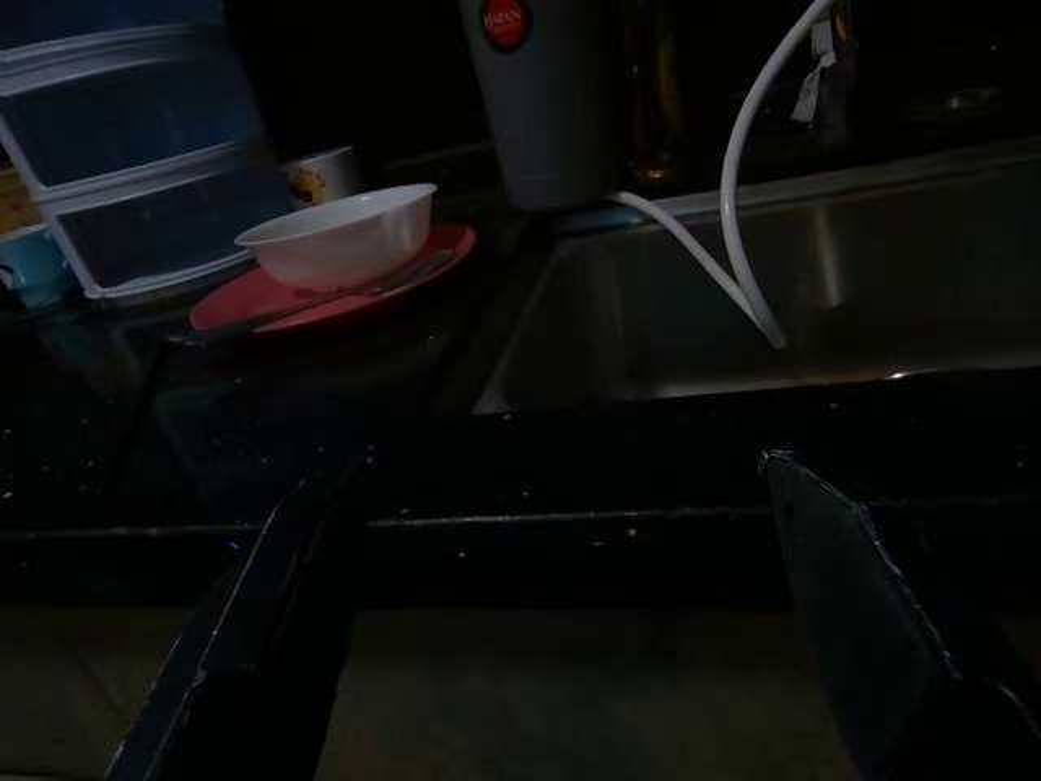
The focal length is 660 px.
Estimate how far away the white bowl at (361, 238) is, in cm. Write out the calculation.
Physical size ≈ 12.2 cm
Edges: (263, 266), (427, 220)
Apparent size = sqrt((427 - 263)^2 + (266 - 220)^2) = 170 px
Distance from the camera = focal length * physical size / apparent size = 660 * 12.2 / 170 = 47.4 cm
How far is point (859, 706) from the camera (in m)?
0.078
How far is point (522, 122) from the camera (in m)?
0.565
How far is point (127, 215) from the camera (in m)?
0.622
